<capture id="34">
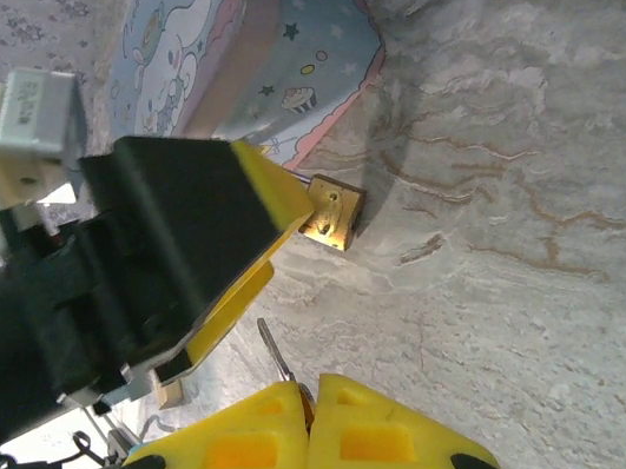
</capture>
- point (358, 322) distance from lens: 8.7 inches
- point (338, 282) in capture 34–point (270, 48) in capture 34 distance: 4.5 inches
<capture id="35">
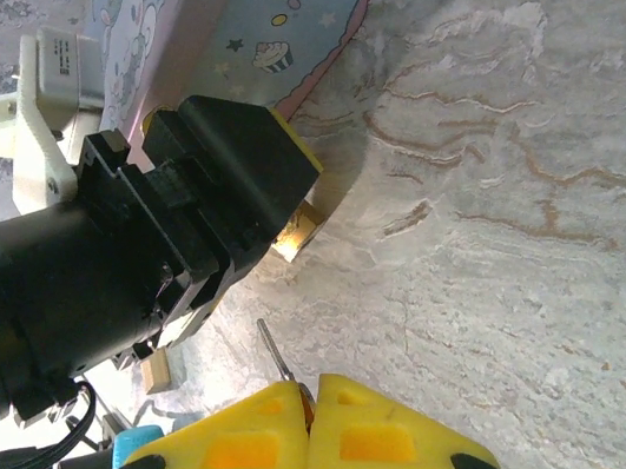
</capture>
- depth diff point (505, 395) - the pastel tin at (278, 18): -1.4 inches
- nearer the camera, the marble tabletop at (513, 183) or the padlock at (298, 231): The marble tabletop
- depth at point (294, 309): 9.1 inches
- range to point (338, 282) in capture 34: 9.2 inches
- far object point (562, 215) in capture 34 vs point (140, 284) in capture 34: Point (562, 215) in capture 34
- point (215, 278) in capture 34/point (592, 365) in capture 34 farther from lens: Point (592, 365) in capture 34
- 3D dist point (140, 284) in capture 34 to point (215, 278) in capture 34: 0.7 inches
